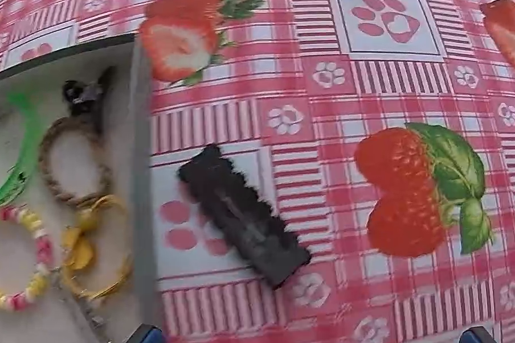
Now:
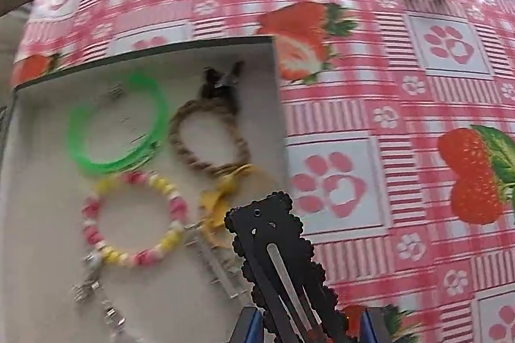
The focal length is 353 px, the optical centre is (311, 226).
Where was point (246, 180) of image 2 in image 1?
[107, 214]
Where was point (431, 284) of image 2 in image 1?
[337, 335]
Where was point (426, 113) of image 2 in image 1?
[344, 110]
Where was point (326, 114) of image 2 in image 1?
[207, 122]
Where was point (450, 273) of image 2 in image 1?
[364, 322]
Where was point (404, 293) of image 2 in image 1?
out of view
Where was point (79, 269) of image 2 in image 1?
out of view
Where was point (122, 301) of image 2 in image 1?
out of view
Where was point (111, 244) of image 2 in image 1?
out of view
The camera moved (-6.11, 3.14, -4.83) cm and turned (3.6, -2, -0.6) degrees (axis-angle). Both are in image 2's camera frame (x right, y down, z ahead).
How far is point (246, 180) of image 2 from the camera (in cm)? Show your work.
Match in image 1: (107, 214)
Lens distortion: too large to triangulate
Estimated depth ≈ 21.8 cm
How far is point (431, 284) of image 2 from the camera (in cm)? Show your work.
Match in image 1: (337, 335)
Lens distortion: too large to triangulate
Estimated depth ≈ 22.5 cm
